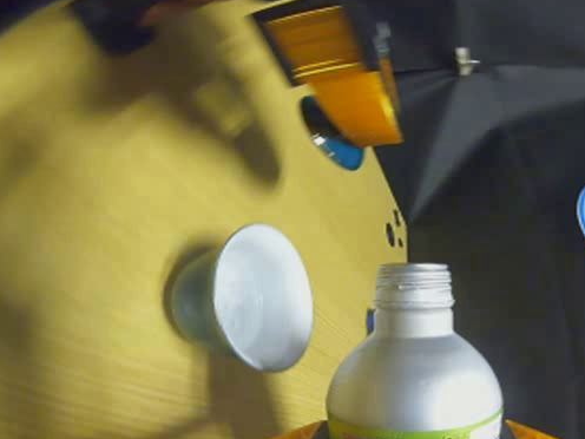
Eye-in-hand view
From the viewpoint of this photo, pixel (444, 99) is 66 centimetres away.
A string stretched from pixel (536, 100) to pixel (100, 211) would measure 73 centimetres.
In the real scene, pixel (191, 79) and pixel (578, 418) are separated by 61 centimetres, point to point.
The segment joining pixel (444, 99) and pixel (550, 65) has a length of 22 centimetres.
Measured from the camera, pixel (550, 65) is 52 centimetres away.
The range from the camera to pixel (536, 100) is 58 centimetres.
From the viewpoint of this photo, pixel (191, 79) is 20 centimetres away.
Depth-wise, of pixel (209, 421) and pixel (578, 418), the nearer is pixel (209, 421).
